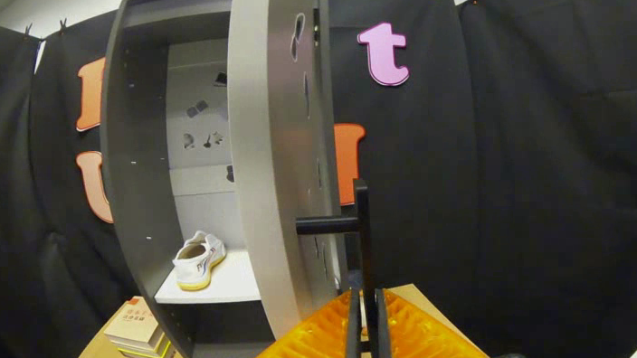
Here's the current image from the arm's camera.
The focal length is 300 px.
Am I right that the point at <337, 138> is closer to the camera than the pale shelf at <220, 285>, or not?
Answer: nope
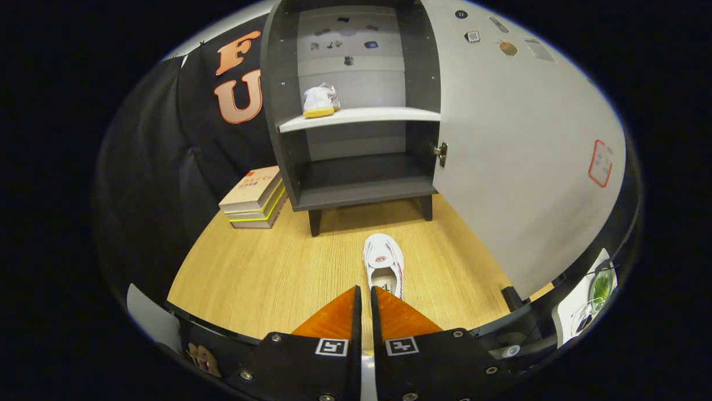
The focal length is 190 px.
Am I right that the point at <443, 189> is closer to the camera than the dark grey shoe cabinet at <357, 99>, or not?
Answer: yep
